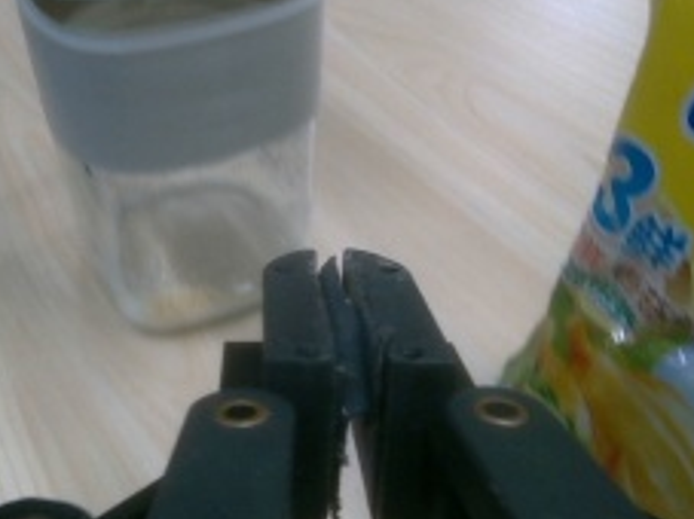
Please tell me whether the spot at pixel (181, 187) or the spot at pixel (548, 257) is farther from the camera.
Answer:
the spot at pixel (548, 257)
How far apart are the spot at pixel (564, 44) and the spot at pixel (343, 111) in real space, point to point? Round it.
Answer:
14 cm
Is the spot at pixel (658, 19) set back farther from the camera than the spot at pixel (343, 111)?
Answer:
no
